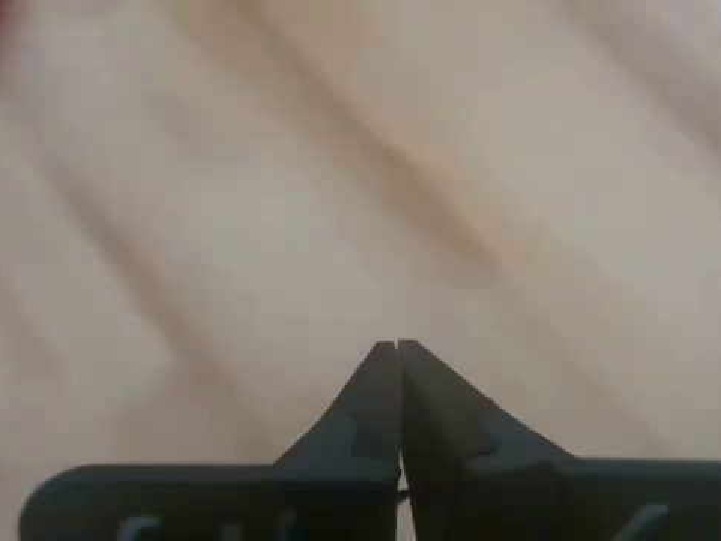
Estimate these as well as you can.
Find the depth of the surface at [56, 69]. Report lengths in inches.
Around 10.1 in

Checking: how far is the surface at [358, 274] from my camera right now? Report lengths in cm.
Around 22.1 cm

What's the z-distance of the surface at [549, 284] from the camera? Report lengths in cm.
Around 21.4 cm

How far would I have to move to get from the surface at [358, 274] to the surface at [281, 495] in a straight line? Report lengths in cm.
Around 18.7 cm

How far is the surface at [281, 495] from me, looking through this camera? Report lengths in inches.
Around 1.4 in

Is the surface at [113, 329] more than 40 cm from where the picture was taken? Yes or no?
No

